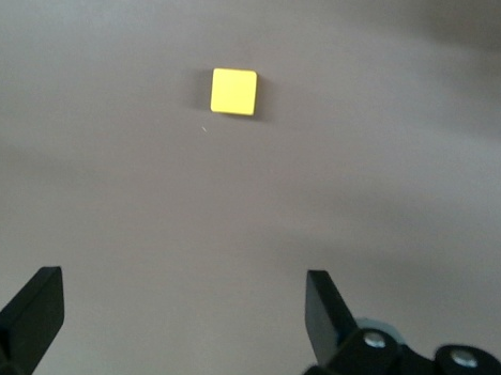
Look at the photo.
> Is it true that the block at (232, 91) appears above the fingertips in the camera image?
yes
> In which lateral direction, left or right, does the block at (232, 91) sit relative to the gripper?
right
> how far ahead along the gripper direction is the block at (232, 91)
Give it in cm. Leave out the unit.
31.8
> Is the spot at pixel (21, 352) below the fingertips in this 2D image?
yes
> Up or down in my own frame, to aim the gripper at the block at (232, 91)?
up
